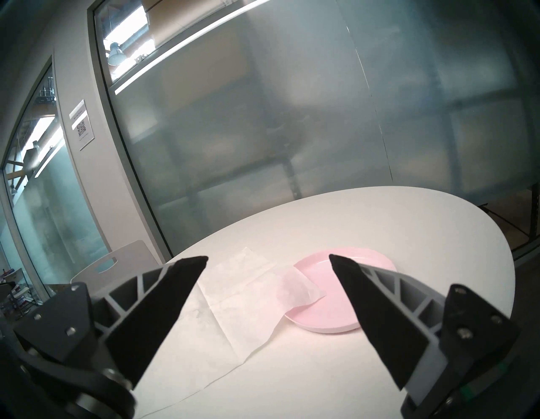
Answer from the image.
Prompt: Depth estimate for pixel (112, 222), please. (in centimeters) Roughly is fine. Write numbers in words.
Response: one hundred thirty-three centimetres

Prompt: How far would I have to move to get from pixel (105, 120) to pixel (204, 43) in a straight line? (in centimeters) Roughly is fine. Write numbers in words.
Response: seventy-five centimetres

Prompt: what is distance of pixel (85, 263) to the camera
(in centimeters) Roughly is fine. Write numbers in words.
Response: one hundred seventy-two centimetres

Prompt: Give the depth of pixel (195, 113) relative to the camera. (in centimeters) Roughly is fine. Write numbers in words.
Response: one hundred three centimetres

Prompt: Which one's nearer, pixel (105, 120) or pixel (435, 57)?
Response: pixel (435, 57)

Prompt: Depth of pixel (287, 195) from the viewer? (in centimeters) Roughly is fine. Write numbers in words.
Response: one hundred three centimetres

Prompt: Determine the distance from pixel (85, 263) to pixel (112, 222). (in centimeters) Roughly is fine. Write numbers in words.
Response: ninety centimetres

Prompt: How far back from the lens is pixel (204, 43)? (in centimeters) Roughly is fine. Write numbers in words.
Response: ninety-one centimetres

